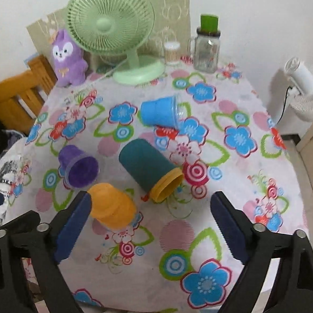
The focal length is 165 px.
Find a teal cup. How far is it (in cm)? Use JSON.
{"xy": [149, 170], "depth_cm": 25.6}
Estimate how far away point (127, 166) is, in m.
0.28
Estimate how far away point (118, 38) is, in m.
0.31
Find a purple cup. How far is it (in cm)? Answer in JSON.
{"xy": [78, 167], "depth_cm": 28.3}
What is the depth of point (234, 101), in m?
0.39
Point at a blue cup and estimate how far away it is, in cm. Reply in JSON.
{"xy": [160, 112], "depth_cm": 32.2}
